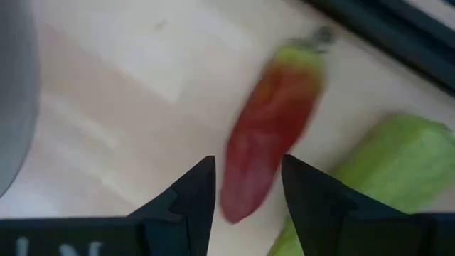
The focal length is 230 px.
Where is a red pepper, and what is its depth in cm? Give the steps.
Location: (266, 131)
Edges: (224, 216), (320, 27)
Apparent span = √((320 - 224)² + (216 - 27)²) = 212 px
Real span ≈ 13.6 cm
Depth = focal length · real span / apparent span = 230 · 13.6 / 212 = 14.8 cm
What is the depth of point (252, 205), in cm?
15.1
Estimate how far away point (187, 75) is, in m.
0.154
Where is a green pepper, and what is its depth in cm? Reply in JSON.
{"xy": [387, 167], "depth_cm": 11.9}
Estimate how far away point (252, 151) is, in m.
0.141
